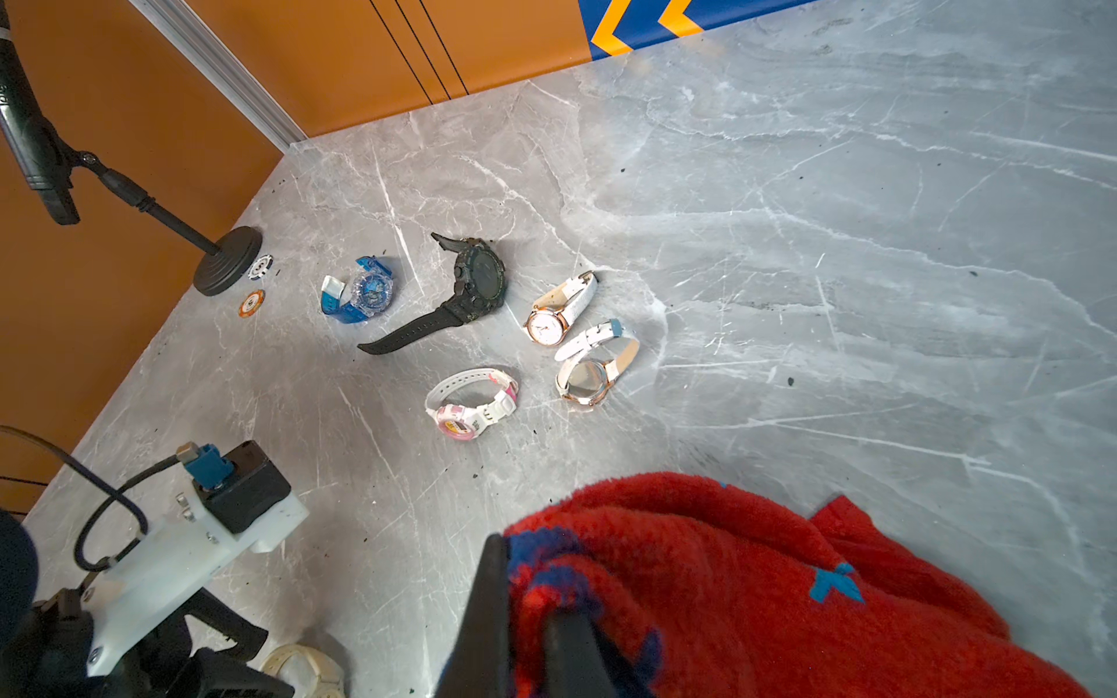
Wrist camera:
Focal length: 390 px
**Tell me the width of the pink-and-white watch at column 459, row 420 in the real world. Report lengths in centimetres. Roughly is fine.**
6 cm

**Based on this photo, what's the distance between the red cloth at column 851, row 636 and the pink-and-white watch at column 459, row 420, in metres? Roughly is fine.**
0.22 m

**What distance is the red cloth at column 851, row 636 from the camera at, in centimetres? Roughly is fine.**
14 cm

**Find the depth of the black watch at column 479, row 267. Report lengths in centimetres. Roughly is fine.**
32 cm

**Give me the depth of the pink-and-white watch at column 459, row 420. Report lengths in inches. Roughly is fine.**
11 in

